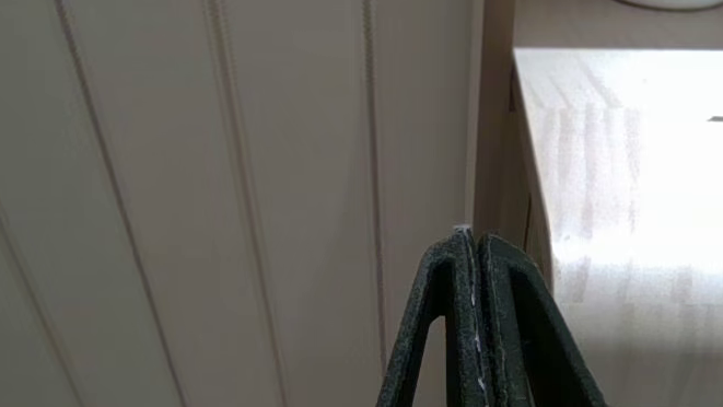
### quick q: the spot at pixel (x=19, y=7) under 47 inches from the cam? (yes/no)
yes

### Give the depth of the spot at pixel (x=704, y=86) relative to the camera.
13.7 inches

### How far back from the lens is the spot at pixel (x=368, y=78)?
21.9 inches

